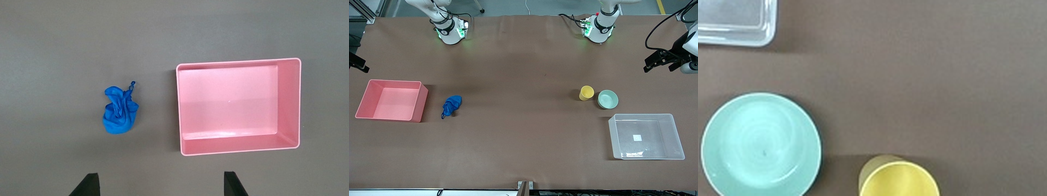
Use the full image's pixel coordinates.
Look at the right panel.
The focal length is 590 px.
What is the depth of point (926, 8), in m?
0.613
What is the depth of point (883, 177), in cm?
59.9
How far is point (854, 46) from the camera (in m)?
0.617
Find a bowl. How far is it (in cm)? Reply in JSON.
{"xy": [762, 152], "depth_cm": 63.0}
